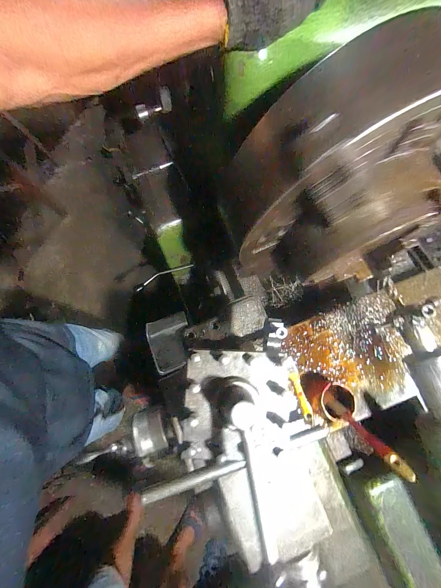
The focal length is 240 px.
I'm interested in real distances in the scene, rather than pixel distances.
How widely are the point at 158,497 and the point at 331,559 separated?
36.0cm

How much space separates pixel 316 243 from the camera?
393 mm

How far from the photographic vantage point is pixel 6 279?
126.0 centimetres

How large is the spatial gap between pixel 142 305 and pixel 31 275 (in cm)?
64.5

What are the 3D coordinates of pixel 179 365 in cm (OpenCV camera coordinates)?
(-9.5, 16.6, 52.6)

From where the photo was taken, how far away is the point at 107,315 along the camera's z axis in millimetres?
1436

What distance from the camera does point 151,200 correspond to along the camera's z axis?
812 mm

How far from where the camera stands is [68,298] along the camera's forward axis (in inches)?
54.95

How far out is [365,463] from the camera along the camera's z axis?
49.5 centimetres

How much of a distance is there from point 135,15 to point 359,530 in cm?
85.1

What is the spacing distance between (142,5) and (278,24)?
0.162 meters

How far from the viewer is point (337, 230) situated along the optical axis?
0.344 m

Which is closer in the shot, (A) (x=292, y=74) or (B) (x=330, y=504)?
(A) (x=292, y=74)

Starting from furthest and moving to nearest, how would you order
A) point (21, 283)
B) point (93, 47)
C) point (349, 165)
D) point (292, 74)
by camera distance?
point (21, 283)
point (292, 74)
point (349, 165)
point (93, 47)

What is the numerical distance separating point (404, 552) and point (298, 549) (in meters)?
0.233

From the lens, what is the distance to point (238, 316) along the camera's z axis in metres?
0.551

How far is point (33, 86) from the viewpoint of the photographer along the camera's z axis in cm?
23.0

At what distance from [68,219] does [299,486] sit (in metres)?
1.665

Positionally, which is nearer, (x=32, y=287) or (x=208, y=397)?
(x=208, y=397)

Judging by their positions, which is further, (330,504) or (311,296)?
(311,296)

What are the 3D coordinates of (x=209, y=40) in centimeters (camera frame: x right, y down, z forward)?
(-1.5, -30.1, 30.3)

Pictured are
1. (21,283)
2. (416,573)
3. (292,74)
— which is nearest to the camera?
(292,74)

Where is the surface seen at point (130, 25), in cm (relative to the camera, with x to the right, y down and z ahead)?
(-9.1, -26.6, 25.0)
